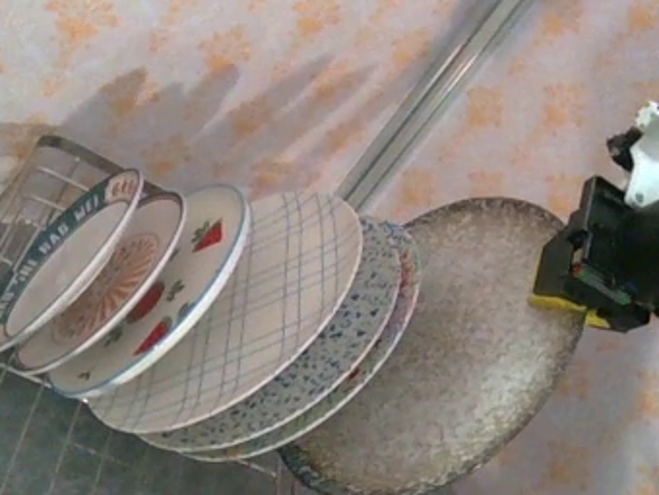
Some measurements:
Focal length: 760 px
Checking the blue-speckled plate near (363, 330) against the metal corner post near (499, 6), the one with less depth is the blue-speckled plate.
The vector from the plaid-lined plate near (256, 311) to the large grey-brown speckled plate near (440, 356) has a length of 6 inches.
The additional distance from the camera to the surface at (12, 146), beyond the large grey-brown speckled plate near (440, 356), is 5 inches.
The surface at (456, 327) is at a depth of 21 inches.
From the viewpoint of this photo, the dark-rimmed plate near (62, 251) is 24 inches away.
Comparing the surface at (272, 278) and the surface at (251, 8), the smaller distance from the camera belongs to the surface at (272, 278).
